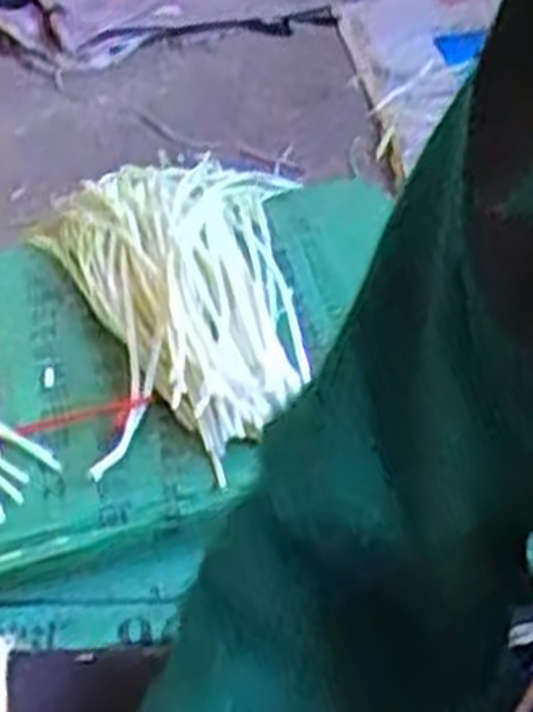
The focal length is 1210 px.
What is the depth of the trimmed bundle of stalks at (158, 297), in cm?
97.1
